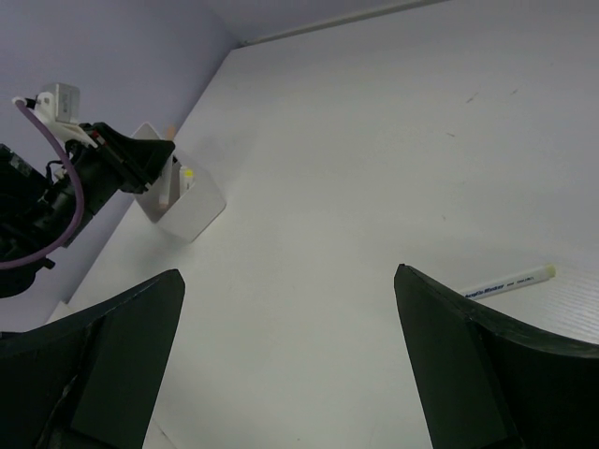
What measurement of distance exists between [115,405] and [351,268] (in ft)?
1.05

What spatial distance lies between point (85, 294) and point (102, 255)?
85 mm

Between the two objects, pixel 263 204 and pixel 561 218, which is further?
pixel 263 204

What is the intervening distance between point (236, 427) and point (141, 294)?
334 millimetres

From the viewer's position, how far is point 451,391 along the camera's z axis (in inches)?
3.68

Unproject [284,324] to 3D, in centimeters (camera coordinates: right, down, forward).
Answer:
(-1.9, 10.9, 41.5)

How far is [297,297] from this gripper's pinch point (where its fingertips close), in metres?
0.28

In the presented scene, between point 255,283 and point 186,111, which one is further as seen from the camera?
point 186,111

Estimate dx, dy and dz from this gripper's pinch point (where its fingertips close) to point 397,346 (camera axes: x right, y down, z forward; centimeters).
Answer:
(9.2, 8.8, 18.4)

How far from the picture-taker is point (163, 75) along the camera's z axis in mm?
815

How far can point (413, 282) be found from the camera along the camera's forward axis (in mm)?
125

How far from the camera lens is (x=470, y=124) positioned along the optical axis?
401mm

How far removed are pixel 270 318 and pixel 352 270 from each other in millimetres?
112

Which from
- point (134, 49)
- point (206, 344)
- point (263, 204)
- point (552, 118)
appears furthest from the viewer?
point (134, 49)

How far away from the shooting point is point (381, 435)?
30.5cm

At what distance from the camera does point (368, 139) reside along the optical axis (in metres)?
0.48

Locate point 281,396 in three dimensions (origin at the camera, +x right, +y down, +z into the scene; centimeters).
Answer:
(-2.0, 17.2, 37.4)

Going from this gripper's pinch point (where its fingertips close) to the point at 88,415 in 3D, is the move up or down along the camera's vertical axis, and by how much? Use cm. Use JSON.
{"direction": "down", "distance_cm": 2.4}

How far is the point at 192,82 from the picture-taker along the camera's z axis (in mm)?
865

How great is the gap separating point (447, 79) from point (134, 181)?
0.41 meters

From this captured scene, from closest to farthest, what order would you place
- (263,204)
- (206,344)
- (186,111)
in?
1. (206,344)
2. (263,204)
3. (186,111)

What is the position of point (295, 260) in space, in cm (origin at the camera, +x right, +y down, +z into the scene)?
(-0.7, 4.0, 45.2)

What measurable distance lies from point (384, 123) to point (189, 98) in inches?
22.20

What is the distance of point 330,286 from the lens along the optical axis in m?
0.40

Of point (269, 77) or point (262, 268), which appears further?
point (269, 77)

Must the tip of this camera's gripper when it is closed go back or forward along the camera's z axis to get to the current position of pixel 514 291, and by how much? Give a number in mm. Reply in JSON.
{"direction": "forward", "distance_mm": 151}

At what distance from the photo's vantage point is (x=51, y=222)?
15.97 inches
